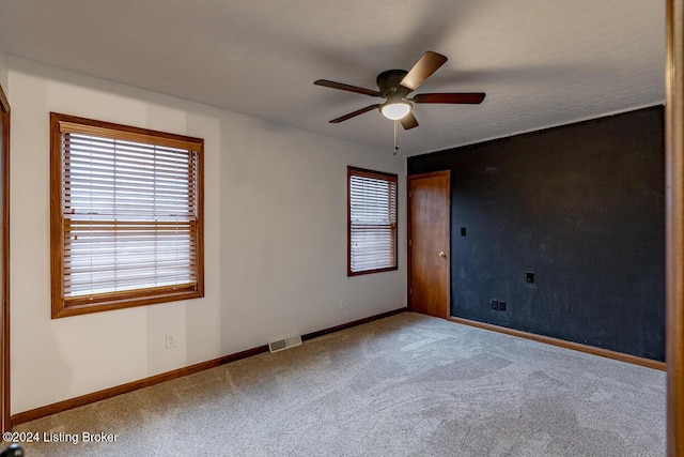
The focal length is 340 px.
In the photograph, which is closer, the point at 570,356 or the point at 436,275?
the point at 570,356

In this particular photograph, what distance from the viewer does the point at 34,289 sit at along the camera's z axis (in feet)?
7.60

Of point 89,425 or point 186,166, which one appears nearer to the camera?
point 89,425

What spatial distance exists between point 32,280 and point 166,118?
1554 millimetres

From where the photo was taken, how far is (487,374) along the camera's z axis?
3.00 meters

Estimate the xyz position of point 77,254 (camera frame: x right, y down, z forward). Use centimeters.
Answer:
(-196, 19, 250)

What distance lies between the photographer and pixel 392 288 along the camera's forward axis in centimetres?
497

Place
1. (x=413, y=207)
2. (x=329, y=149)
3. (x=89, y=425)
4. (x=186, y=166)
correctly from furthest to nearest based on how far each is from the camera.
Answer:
(x=413, y=207), (x=329, y=149), (x=186, y=166), (x=89, y=425)

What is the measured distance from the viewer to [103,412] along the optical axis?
2381mm

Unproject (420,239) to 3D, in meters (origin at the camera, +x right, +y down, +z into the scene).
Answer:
(1.18, 0.16, 5.04)

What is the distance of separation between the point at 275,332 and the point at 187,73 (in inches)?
102

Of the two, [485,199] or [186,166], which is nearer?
[186,166]

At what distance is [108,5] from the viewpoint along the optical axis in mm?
1749

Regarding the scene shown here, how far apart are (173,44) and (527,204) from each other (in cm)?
382

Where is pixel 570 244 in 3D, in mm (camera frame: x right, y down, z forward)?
(2468, 173, 3641)

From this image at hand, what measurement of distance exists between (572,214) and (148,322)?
4.27 m

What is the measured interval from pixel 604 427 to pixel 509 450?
2.48ft

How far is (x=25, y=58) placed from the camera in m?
2.26

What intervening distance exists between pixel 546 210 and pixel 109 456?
437cm

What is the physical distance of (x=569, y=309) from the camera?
3.65 m

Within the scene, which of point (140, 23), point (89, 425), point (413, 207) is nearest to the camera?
point (140, 23)

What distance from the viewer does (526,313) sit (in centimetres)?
396

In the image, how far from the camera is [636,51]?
7.15 ft
